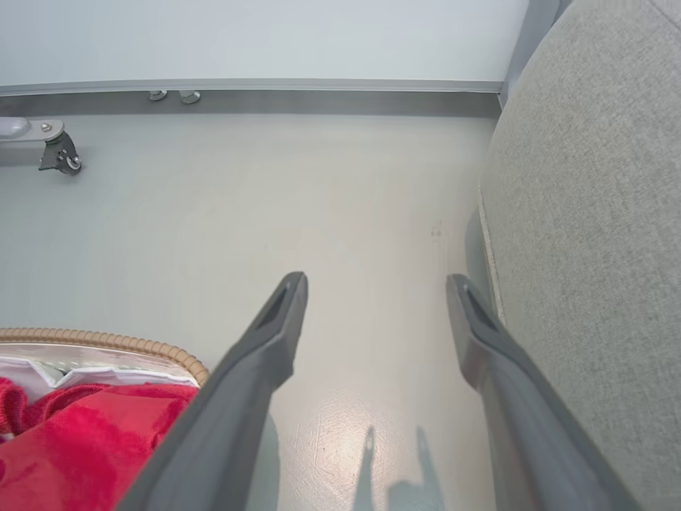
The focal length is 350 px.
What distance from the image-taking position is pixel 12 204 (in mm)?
584

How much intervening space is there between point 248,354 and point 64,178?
0.706m

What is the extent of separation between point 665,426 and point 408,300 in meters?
0.314

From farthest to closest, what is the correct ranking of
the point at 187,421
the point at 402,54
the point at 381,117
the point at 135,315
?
1. the point at 381,117
2. the point at 402,54
3. the point at 135,315
4. the point at 187,421

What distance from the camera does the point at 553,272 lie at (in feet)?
0.683

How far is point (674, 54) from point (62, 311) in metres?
0.646

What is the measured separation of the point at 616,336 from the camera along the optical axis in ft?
0.506

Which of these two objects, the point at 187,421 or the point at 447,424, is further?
the point at 447,424

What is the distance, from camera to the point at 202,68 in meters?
0.572

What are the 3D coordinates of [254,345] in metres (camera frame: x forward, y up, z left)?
(0.081, -0.020, 0.019)

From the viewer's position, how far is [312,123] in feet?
2.071

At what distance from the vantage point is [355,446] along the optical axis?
35.8cm

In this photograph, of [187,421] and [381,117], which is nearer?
[187,421]

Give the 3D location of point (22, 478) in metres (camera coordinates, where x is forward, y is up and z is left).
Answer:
(0.236, -0.151, 0.216)

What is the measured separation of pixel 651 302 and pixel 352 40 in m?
0.521

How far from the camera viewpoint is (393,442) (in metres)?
0.356

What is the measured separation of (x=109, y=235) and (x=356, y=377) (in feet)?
1.380

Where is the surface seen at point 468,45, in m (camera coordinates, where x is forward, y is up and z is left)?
(0.503, 0.314, -0.192)

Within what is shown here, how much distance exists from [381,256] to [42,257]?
49.5cm

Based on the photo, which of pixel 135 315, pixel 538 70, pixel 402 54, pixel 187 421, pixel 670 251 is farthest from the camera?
pixel 402 54

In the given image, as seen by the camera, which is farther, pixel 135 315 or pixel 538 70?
pixel 135 315

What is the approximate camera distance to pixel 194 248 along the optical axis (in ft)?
1.662

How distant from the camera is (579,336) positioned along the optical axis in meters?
0.179
